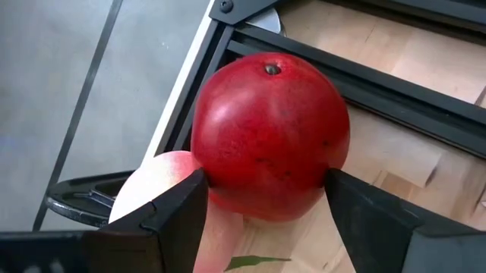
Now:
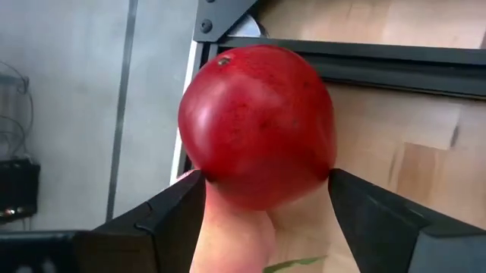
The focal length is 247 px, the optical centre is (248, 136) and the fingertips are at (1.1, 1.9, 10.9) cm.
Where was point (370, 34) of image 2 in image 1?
[383, 61]
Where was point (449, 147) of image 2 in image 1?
[424, 185]
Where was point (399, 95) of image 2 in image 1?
[394, 127]
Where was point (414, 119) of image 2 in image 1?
[401, 152]
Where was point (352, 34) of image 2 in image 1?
[367, 56]
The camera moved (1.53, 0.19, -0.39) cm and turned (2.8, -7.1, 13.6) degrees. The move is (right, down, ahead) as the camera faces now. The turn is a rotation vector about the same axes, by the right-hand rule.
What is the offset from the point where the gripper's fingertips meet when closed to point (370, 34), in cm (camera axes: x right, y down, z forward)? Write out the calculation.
Same point in image 1: (383, 61)
Lens distortion: small
Corrected for the turn = (383, 61) rotated by (-2.8, 7.1, -13.6) degrees = (401, 34)
Shift in x = 401 − 370 = 31 px
Pixels from centre = 401 − 248 = 153 px
Depth = (focal length × move right − pixels from centre × move ahead) ÷ shift = (247 × 1.53 − 153 × (-0.39)) ÷ 31 = (377.91 − (-59.67)) ÷ 31 = 437.58 ÷ 31 = 14.1 cm
Right of the camera = (x − centre x) × depth ÷ focal length = (370 − 248) × 14.1 ÷ 247 = 7.0 cm
Down from the camera = (y − centre y) × depth ÷ focal length = (34 − 136) × 14.1 ÷ 247 = -5.8 cm
From the fingertips = (right, down, depth) − fingertips = (7.0, -5.8, 14.1) − (1.1, 1.9, 10.9) = (5.9, -7.7, 3.2) cm
Between the fingers? no
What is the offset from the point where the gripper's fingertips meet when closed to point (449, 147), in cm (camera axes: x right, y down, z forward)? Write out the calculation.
Same point in image 1: (424, 185)
Lens distortion: small
Corrected for the turn = (424, 185) rotated by (-2.8, 7.1, -13.6) degrees = (486, 152)
Shift in x = 486 − 449 = 37 px
Pixels from centre = 486 − 248 = 238 px
Depth = (focal length × move right − pixels from centre × move ahead) ÷ shift = (247 × 1.53 − 238 × (-0.39)) ÷ 37 = (377.91 − (-92.82)) ÷ 37 = 470.73 ÷ 37 = 12.7 cm
Right of the camera ≈ 10.5 cm
Down from the camera ≈ 0.6 cm
From the fingertips = (right, down, depth) − fingertips = (10.5, 0.6, 12.7) − (1.1, 1.9, 10.9) = (9.4, -1.3, 1.8) cm
Between the fingers? no
